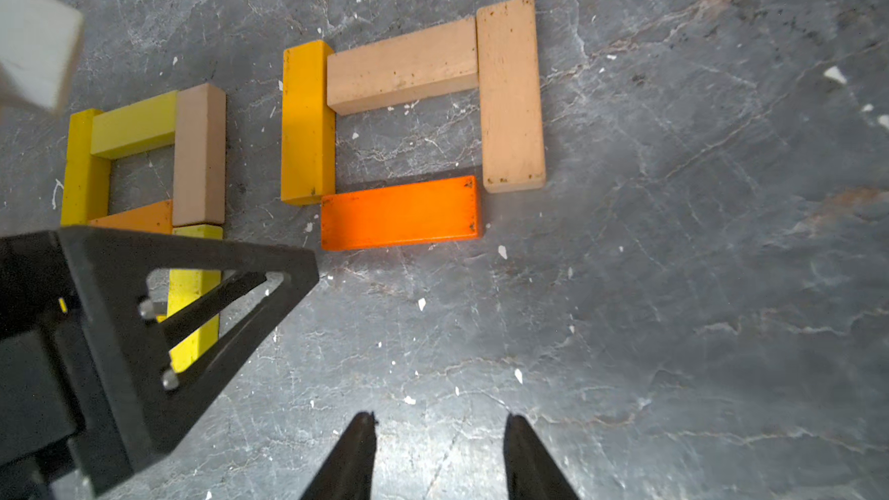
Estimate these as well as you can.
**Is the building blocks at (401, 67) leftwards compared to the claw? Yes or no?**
Yes

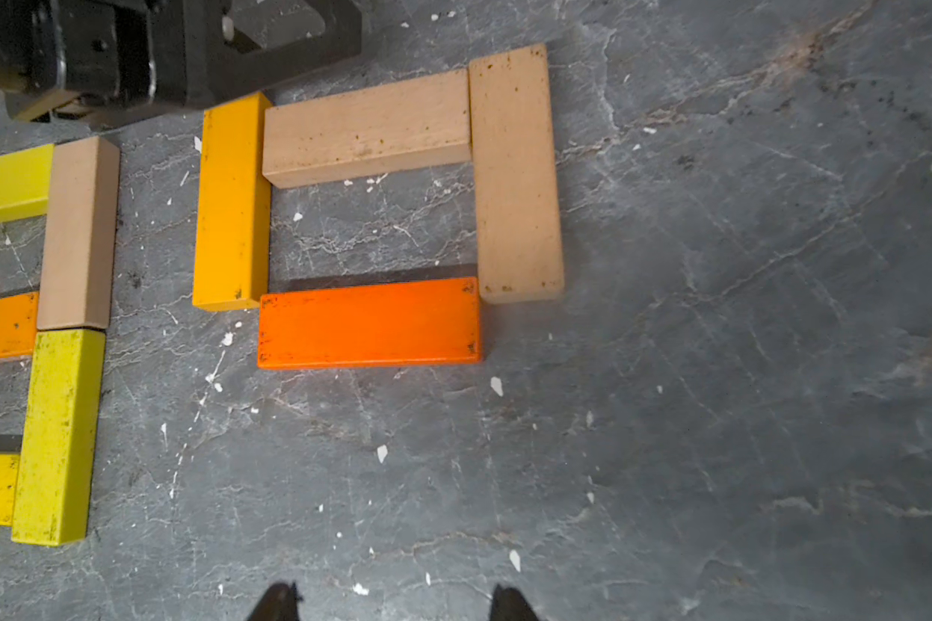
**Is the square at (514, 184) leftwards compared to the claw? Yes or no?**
No

